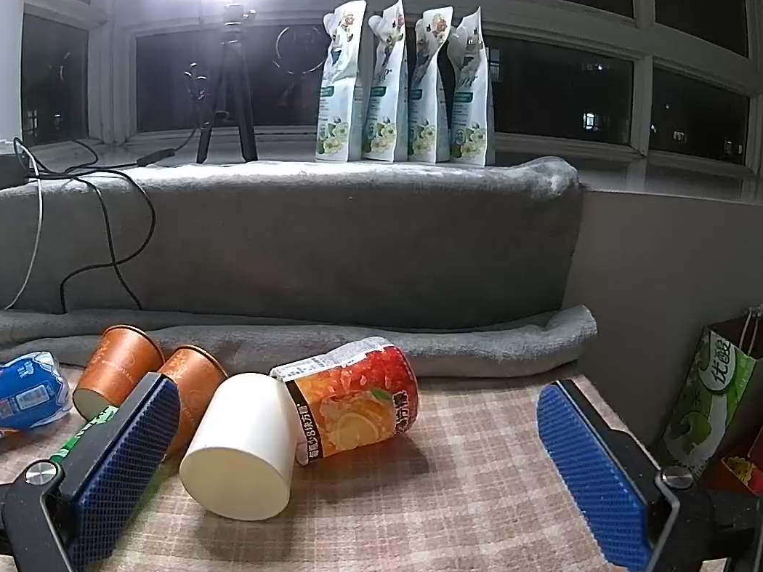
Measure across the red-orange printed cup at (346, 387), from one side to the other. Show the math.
Physical size ~ 7.6 cm
Edges: (335, 349), (364, 444)
Apparent size = sqrt((364 - 335)**2 + (444 - 349)**2) = 99 px
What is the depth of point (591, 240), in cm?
47.0
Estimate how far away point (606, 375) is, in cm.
53.7
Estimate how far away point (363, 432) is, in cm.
31.1
